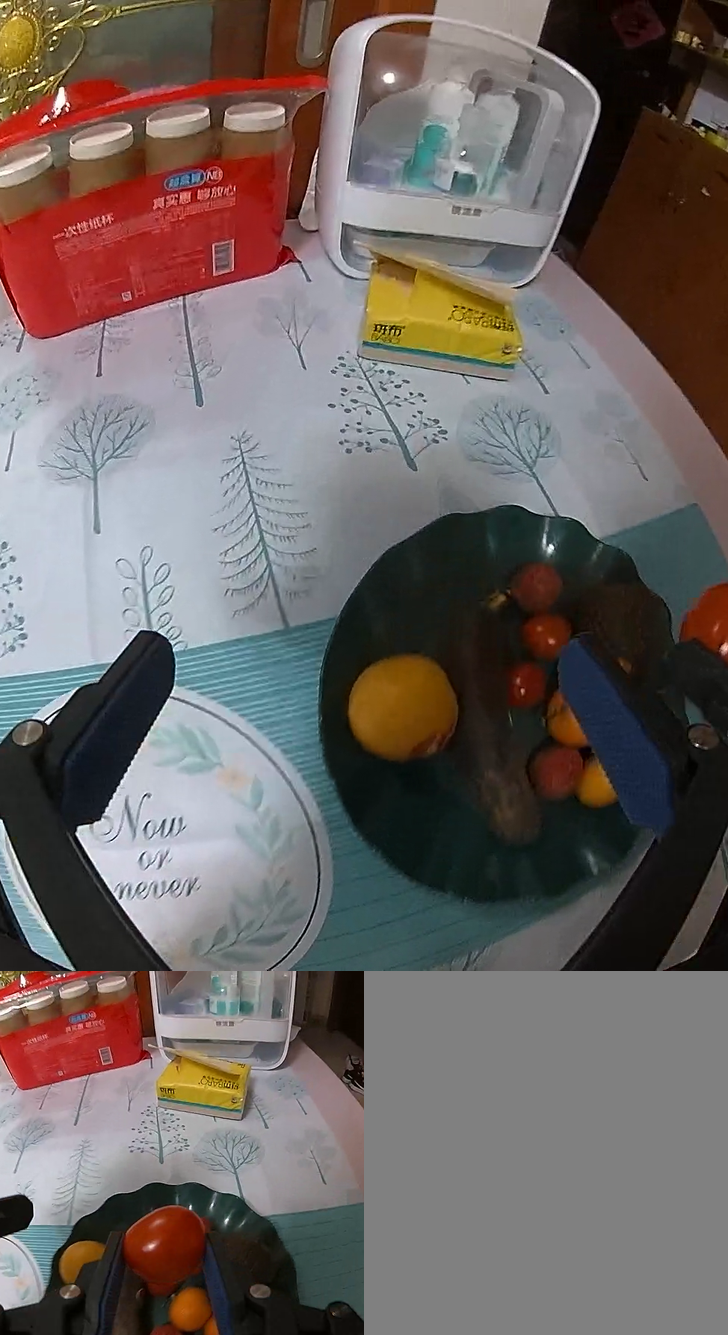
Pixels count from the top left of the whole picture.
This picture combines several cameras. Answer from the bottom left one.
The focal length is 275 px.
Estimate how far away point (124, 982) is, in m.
0.394
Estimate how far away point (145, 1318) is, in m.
0.216
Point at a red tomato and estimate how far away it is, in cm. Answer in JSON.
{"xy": [165, 1240], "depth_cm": 10.4}
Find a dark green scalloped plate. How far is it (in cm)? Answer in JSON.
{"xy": [253, 1218], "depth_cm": 26.3}
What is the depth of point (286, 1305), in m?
0.068
